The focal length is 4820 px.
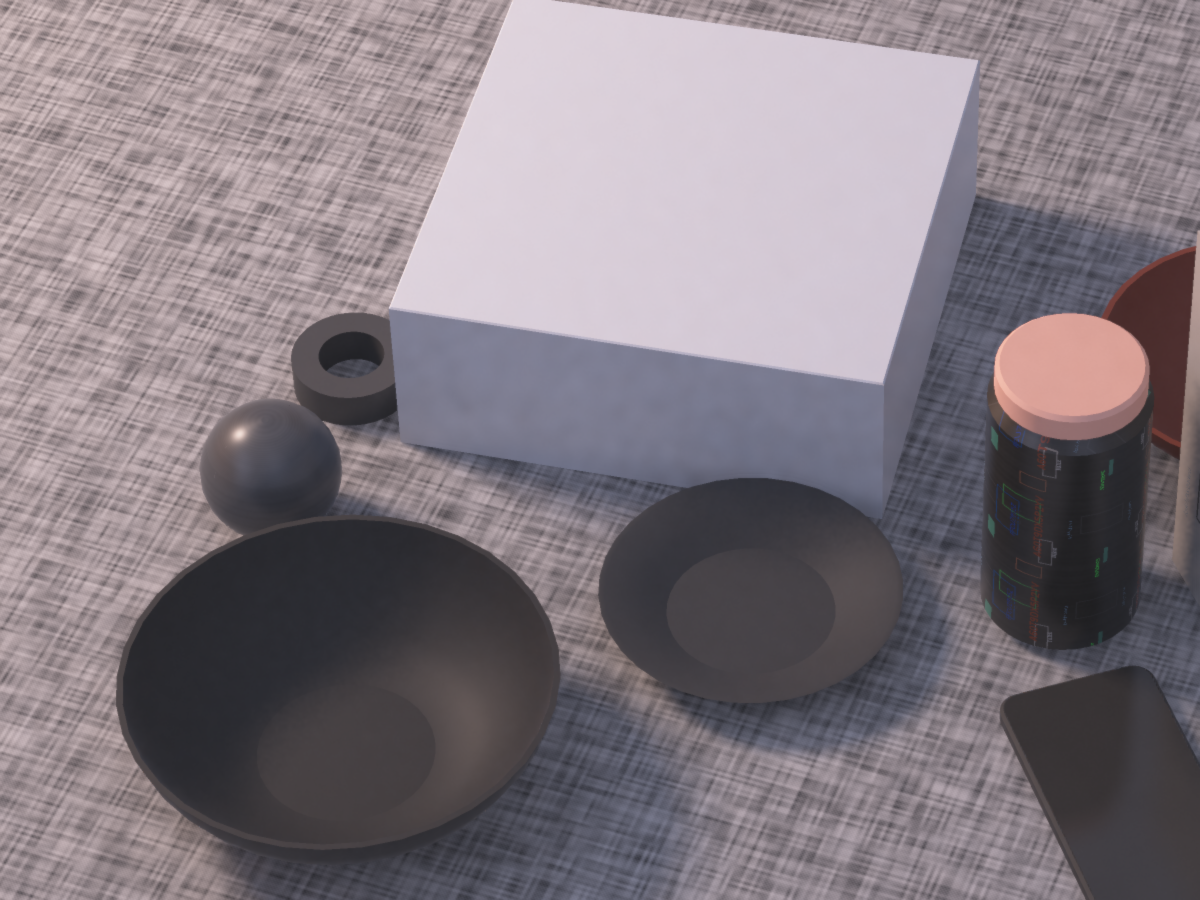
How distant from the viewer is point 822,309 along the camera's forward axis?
2.238 meters

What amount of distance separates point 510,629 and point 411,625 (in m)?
0.054

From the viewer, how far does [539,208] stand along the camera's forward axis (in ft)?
7.521

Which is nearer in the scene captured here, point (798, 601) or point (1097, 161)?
point (798, 601)

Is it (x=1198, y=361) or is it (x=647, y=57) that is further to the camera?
(x=647, y=57)

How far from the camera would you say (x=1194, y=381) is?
7.047 ft

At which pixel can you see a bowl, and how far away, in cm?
(338,688), 220.1 cm

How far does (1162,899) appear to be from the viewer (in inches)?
82.47

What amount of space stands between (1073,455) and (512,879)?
0.309 metres

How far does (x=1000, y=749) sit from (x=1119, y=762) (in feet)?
0.180

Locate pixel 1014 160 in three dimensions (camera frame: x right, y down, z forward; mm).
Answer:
(210, -147, 2439)

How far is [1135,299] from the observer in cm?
232.2

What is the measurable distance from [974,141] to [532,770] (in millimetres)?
425

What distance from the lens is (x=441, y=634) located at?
220.4 centimetres

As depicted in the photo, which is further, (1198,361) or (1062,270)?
(1062,270)

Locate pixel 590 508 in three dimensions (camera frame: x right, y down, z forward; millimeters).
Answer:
(-4, 28, 2280)

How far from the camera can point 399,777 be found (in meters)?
2.163

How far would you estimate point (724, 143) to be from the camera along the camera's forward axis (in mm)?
2320
